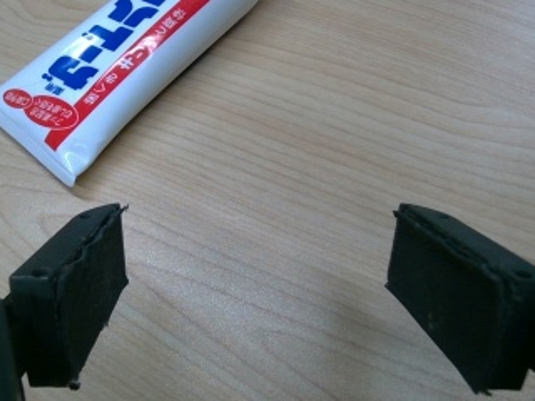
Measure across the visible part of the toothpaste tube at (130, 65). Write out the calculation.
Physical span ≈ 4.1 cm
Opposite edges: (87, 22), (156, 92)
Apparent span = sqrt((156 - 87)^2 + (92 - 22)^2) = 98 px
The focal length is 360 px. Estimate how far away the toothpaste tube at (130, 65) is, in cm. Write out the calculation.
Depth = focal length * physical span / apparent span = 360 * 4.1 / 98 = 15.1 cm
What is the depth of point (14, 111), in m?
0.142
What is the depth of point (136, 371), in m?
0.110
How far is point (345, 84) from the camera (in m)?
0.165
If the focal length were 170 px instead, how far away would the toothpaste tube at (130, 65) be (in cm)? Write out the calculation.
Depth = focal length * physical span / apparent span = 170 * 4.1 / 98 = 7.1 cm
